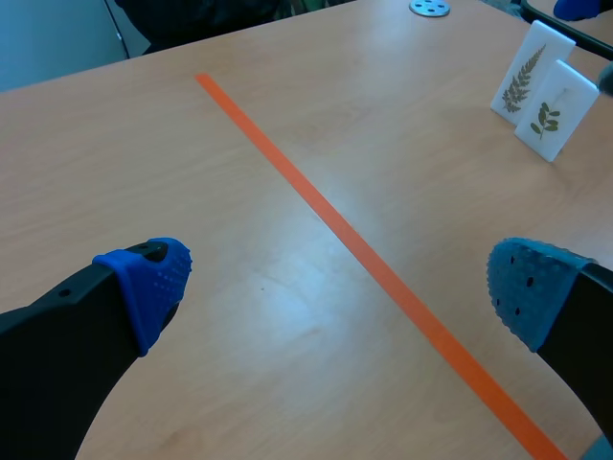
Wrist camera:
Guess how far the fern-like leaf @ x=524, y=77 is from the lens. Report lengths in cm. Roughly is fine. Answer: about 46 cm
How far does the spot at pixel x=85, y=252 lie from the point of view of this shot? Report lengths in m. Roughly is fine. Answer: about 0.35 m
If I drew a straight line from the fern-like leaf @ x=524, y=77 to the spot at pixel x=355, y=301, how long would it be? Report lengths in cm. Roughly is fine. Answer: about 36 cm
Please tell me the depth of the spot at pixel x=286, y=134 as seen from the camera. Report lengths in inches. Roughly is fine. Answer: about 18 in
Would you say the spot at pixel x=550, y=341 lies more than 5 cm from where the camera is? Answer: yes
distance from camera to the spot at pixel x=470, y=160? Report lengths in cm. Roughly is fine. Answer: about 43 cm
